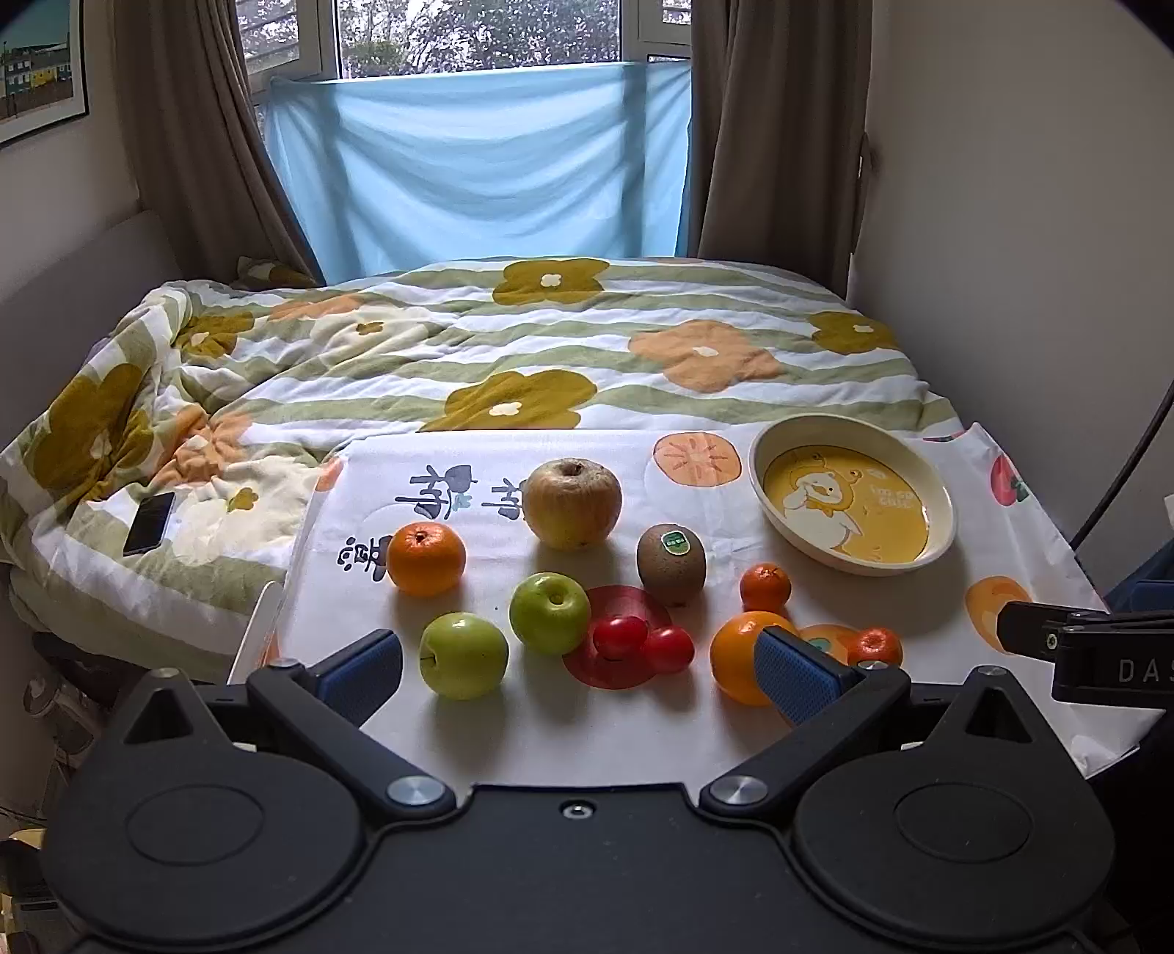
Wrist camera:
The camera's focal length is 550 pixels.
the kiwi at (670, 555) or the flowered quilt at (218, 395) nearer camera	the kiwi
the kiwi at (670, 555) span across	0.048 metres
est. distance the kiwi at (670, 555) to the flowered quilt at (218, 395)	1.021 metres
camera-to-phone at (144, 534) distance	0.667 metres
